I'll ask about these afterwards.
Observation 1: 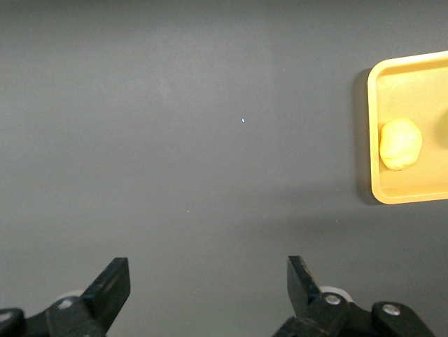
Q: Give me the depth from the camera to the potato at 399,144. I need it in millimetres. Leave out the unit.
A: 467
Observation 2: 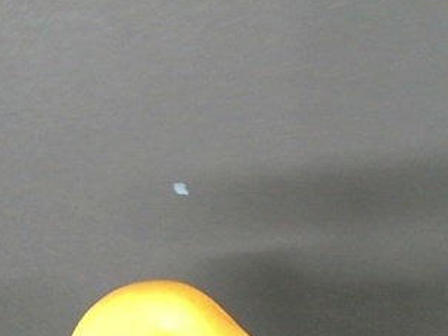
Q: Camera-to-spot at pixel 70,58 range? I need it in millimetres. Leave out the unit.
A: 288
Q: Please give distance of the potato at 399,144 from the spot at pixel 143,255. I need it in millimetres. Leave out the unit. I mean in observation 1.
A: 552
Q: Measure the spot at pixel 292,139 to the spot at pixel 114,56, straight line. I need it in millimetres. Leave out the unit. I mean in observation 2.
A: 99
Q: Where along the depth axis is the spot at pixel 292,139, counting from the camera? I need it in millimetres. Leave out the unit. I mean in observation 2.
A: 294
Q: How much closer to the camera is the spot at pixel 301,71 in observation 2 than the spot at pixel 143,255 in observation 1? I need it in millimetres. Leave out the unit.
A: 306
